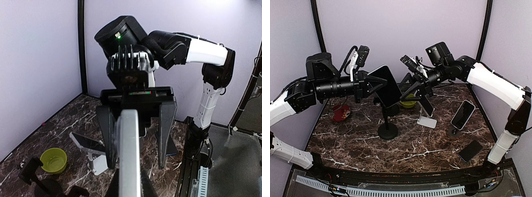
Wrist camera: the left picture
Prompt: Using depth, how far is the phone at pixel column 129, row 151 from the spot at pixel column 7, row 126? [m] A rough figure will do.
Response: ~0.70 metres.

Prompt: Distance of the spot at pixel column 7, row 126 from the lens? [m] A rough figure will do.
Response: ~0.47 metres.

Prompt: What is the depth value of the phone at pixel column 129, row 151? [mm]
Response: ~56 millimetres.

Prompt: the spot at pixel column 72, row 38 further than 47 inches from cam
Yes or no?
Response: No.

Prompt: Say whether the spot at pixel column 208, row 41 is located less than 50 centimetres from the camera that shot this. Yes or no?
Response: Yes.

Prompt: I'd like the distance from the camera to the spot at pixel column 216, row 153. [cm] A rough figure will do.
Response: ~55 centimetres.

